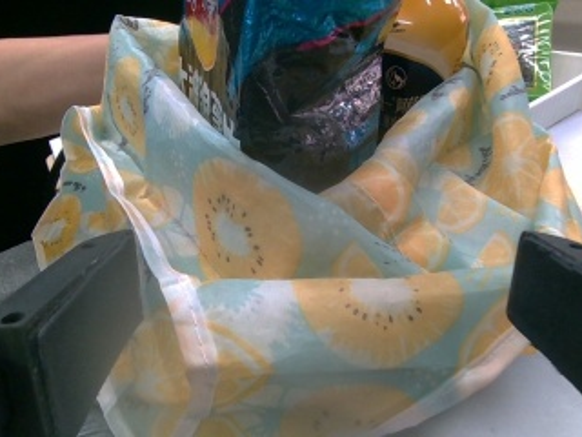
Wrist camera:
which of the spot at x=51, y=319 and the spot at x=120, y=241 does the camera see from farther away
the spot at x=120, y=241

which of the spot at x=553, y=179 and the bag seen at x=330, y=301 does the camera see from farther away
the spot at x=553, y=179

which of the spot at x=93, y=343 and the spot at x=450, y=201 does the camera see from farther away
the spot at x=450, y=201

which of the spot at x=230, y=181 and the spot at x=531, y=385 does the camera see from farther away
the spot at x=531, y=385

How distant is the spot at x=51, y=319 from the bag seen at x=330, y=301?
7.3 cm

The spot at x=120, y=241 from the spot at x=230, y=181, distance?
4.9 cm

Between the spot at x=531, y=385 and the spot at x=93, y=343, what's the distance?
18.3 cm

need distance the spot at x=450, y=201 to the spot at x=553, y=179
4.3 cm

